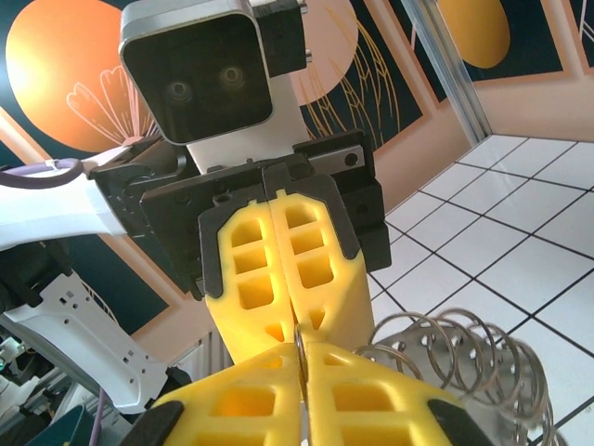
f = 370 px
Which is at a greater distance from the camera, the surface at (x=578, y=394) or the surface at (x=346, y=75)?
the surface at (x=346, y=75)
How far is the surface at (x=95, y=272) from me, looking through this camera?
0.75 metres
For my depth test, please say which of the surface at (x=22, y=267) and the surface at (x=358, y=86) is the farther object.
the surface at (x=358, y=86)
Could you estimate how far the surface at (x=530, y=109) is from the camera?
0.67 metres
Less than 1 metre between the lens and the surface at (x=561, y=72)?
yes
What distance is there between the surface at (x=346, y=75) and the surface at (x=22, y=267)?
0.64 metres
